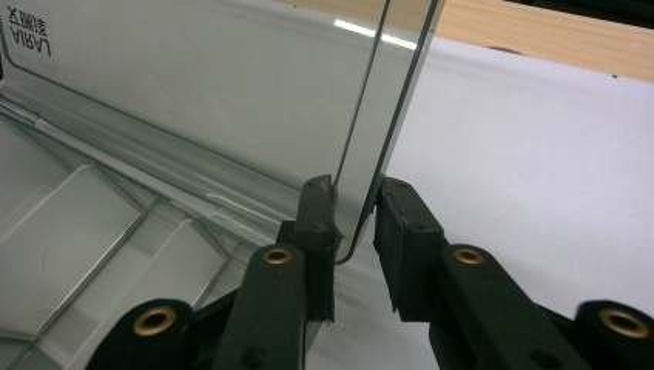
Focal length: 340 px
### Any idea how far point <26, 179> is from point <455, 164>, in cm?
19.8 cm

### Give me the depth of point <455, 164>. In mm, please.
163 mm

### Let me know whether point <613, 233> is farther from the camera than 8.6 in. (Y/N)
N

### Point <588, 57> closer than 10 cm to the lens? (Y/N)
N

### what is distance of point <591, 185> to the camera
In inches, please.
6.0 in

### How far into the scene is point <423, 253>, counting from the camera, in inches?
2.9 in

